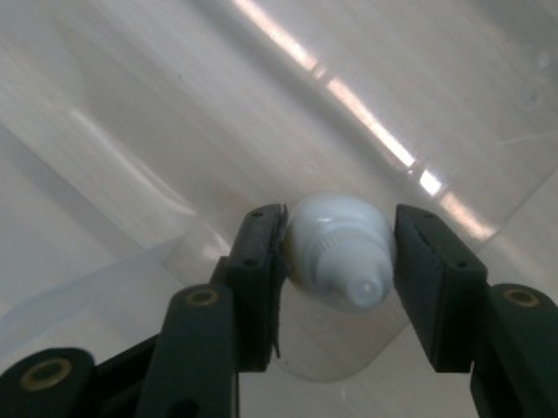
distance camera point <387, 364> Somewhere near 15.7cm.
In this image, which is closer: point <459, 263> or point <328, 44>? Point <459, 263>.
Tell me how far into the scene point <135, 173> sits, measured from the camera. It's about 15.5cm away.
